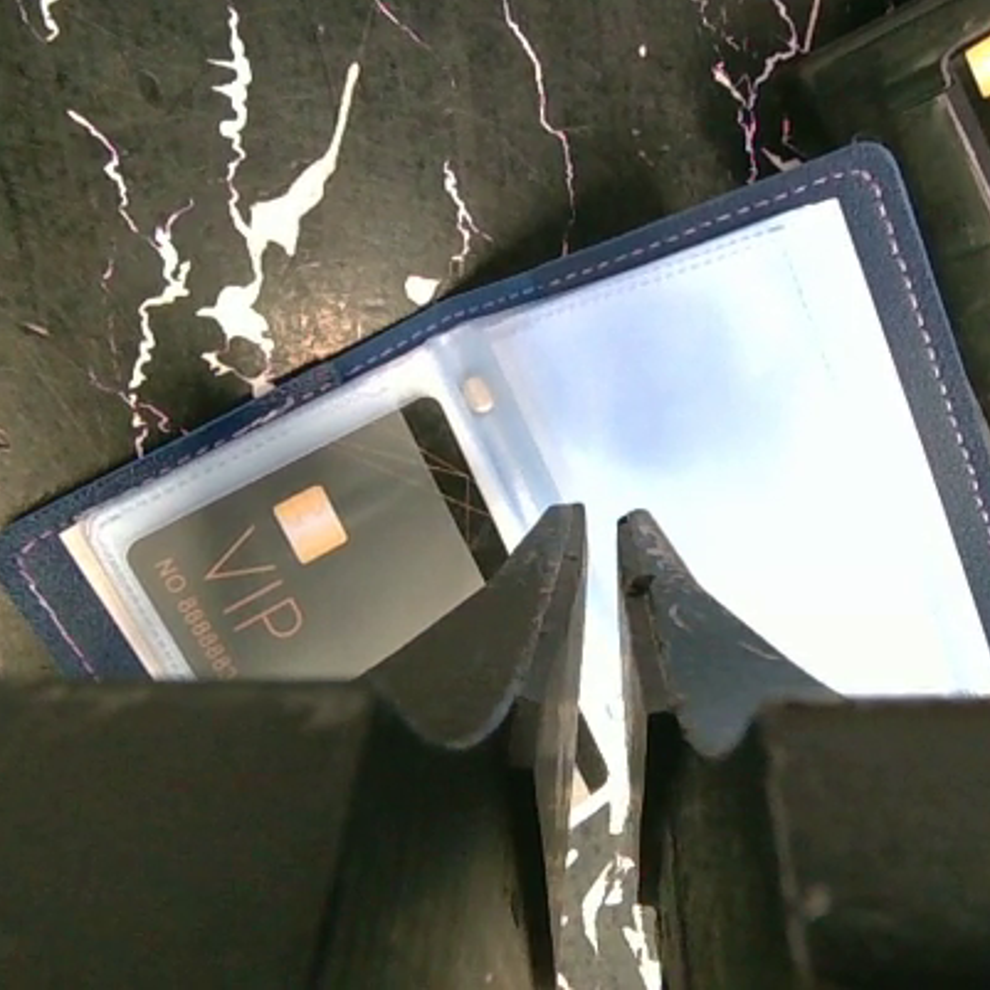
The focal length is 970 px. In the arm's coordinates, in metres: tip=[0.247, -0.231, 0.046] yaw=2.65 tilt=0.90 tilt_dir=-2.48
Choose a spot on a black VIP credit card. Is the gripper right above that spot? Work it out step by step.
Black VIP credit card: at (319, 569)
Going straight down, the gripper lands at: (598, 531)
Gap right in the picture ≈ -0.037 m
Gap up in the picture ≈ -0.007 m
Picture right, in the arm's axes = (cos(yaw), sin(yaw)) = (cos(2.65), sin(2.65)) = (-0.882, 0.472)
Picture up, in the arm's axes = (-sin(yaw), cos(yaw)) = (-0.472, -0.882)
Move = gap right * picture right + gap up * picture up = -0.037 * (-0.882, 0.472) + (-0.007) * (-0.472, -0.882) = (0.036, -0.011) m
Target = tip + move = (0.247, -0.231) + (0.036, -0.011) = (0.283, -0.242) m
Distance to move = sqrt(0.036^2 + (-0.011)^2) = 0.038 m
Lined up (within 0.02 m)? 0.038 >= 0.02, so no
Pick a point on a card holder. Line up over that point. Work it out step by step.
Card holder: at (736, 371)
Going straight down, the gripper lands at: (598, 531)
Gap right in the picture ≈ 0.023 m
Gap up in the picture ≈ 0.025 m
Picture right, in the arm's axes = (cos(yaw), sin(yaw)) = (cos(2.65), sin(2.65)) = (-0.882, 0.472)
Picture up, in the arm's axes = (-sin(yaw), cos(yaw)) = (-0.472, -0.882)
Move = gap right * picture right + gap up * picture up = 0.023 * (-0.882, 0.472) + 0.025 * (-0.472, -0.882) = (-0.032, -0.011) m
Target = tip + move = (0.247, -0.231) + (-0.032, -0.011) = (0.215, -0.242) m
Distance to move = sqrt((-0.032)^2 + (-0.011)^2) = 0.034 m
Lined up before the move (within 0.02 m)? 0.034 >= 0.02, so no
